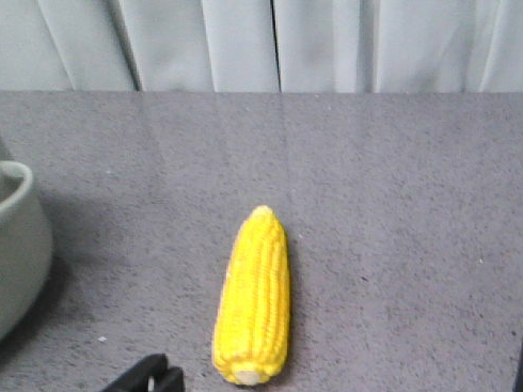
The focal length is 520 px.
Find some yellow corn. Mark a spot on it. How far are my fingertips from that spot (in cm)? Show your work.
Where the fingertips would meet: at (349, 388), depth ≈ 11.7 cm
Yellow corn: at (252, 320), depth ≈ 35.7 cm
Ahead = object depth - fingertip depth = 35.7 - 11.7 = 24.0 cm
Right of the fingertips ≈ -6.0 cm
Down from the fingertips ≈ 2.0 cm
Straight-line distance = √(ahead² + right² + down²) = √(24.0² + (-6.0)² + 2.0²) = 24.8 cm
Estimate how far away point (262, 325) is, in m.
0.356
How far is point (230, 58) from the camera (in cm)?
69.5
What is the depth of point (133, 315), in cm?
42.2
